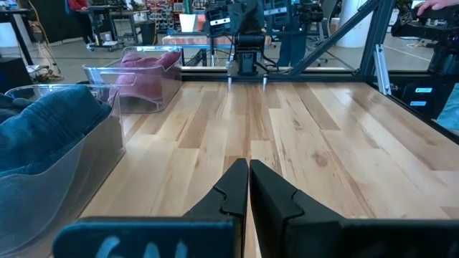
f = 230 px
how far is the hand from the cloth at column 40, row 133 at the finger tips
[a] 199.7 cm [b] 99.0 cm [c] 49.1 cm [d] 24.3 cm
[d]
